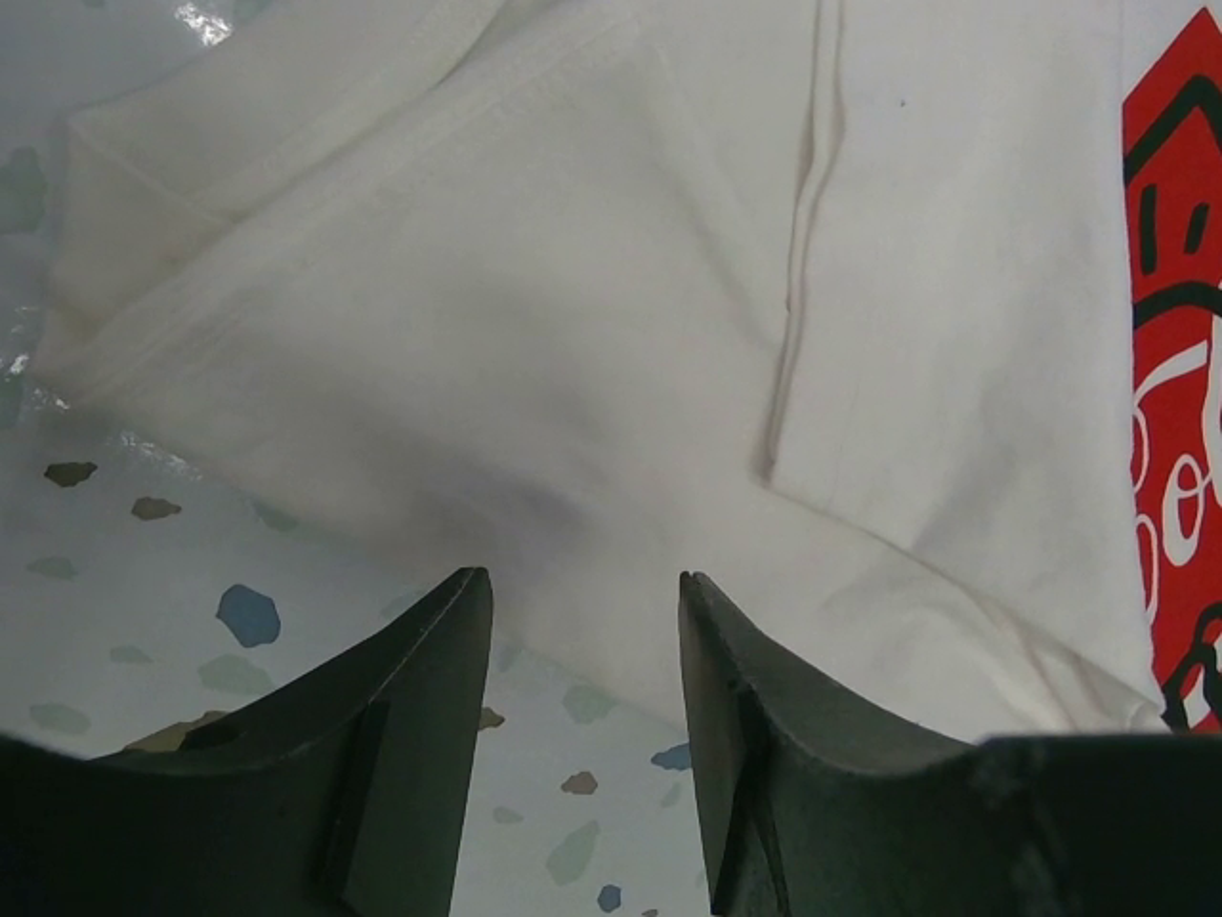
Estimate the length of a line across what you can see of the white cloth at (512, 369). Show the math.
Physical size ≈ 27.6 cm
Endpoints: (39, 369), (1127, 369)
Size in pixels = 1127 - 39 = 1088 px
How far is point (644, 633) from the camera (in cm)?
19.7
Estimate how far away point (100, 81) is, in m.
0.134
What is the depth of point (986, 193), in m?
0.193
